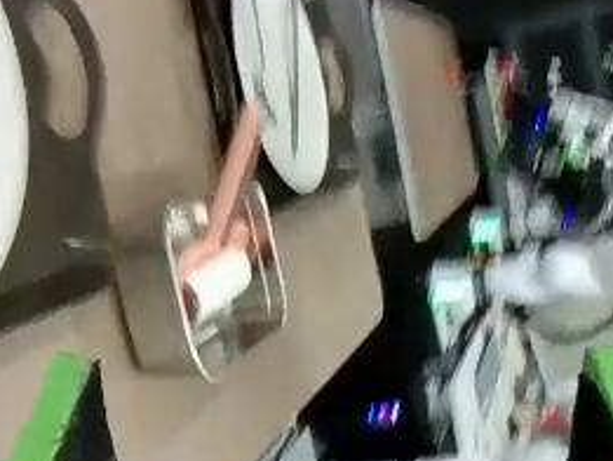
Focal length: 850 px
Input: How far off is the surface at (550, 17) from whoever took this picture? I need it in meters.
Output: 3.824 m.
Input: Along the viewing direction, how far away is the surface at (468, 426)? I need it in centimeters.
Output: 221.2 cm.
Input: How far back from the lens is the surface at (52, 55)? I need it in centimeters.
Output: 55.2 cm.
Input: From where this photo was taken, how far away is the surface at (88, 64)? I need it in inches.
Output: 22.8 in.
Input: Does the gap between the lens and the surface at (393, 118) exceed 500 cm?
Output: No.
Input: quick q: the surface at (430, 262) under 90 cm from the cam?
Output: No.
